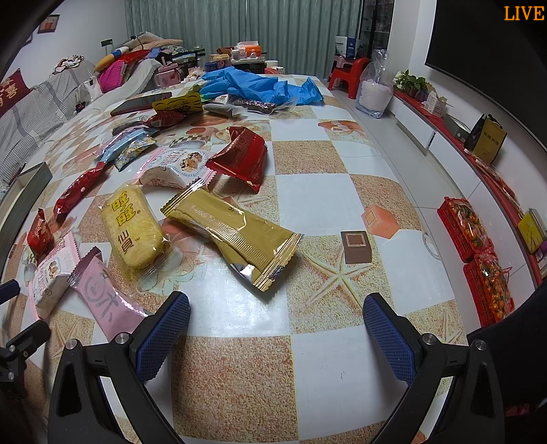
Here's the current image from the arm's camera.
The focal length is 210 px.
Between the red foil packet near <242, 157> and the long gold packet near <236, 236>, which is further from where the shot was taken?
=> The red foil packet
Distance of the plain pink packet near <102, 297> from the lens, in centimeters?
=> Roughly 9.1 cm
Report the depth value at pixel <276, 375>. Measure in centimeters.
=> Roughly 8.9 cm
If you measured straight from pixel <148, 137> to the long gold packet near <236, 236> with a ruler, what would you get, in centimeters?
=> Roughly 21.2 cm
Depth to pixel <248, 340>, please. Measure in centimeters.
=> Roughly 10.0 cm
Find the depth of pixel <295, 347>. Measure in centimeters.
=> Roughly 9.8 cm
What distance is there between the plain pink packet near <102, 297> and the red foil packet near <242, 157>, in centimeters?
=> Roughly 14.2 cm
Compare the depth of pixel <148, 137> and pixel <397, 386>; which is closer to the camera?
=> Pixel <397, 386>
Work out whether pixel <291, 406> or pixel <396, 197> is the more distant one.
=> Pixel <396, 197>
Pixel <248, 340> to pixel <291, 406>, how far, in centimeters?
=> Roughly 4.3 cm
